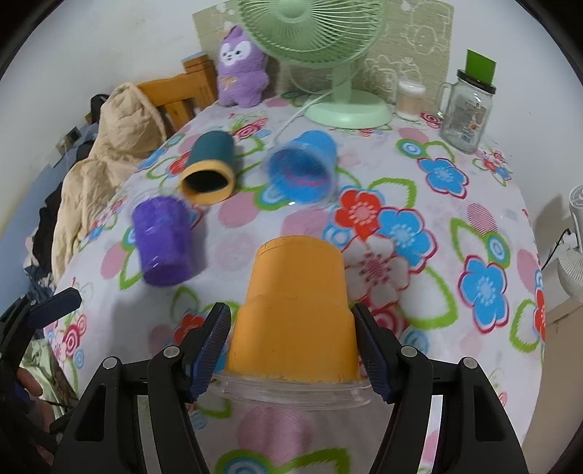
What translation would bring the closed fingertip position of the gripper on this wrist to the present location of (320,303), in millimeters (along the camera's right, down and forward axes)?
(11, -14, -40)

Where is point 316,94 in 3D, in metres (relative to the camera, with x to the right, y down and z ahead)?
(0.055, -0.317, 0.378)

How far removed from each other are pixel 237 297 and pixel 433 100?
1.728 ft

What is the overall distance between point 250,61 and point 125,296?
48.3 centimetres

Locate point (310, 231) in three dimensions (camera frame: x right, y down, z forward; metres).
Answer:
(0.021, -0.018, 0.226)

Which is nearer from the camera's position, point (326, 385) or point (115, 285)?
point (326, 385)

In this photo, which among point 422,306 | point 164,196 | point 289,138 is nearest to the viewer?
point 422,306

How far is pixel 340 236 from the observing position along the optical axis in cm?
21.9

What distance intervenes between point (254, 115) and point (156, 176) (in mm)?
226

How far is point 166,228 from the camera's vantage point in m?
0.18

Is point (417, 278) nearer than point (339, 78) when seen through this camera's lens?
Yes

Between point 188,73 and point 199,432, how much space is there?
28.51 inches

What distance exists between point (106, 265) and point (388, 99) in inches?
24.15

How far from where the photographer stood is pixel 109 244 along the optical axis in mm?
264

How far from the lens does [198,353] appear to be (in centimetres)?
7.2

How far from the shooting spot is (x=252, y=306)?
9.1 centimetres

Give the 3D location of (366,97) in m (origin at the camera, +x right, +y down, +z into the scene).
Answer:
(0.151, -0.302, 0.352)

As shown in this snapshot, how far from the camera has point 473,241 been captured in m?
0.19

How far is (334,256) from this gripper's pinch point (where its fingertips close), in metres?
0.04

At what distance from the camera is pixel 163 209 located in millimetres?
188

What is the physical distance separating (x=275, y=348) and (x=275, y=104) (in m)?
0.49

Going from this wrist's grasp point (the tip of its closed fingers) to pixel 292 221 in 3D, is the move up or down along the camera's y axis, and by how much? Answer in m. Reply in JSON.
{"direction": "up", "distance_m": 0.066}

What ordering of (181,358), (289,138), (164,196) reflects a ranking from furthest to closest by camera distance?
(289,138) > (164,196) > (181,358)

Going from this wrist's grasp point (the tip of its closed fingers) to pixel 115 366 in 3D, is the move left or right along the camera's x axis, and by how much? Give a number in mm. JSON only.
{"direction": "left", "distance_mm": 66}

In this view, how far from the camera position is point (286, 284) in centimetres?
9.5

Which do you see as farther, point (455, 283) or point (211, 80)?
point (211, 80)

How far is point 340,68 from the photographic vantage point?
0.28 m
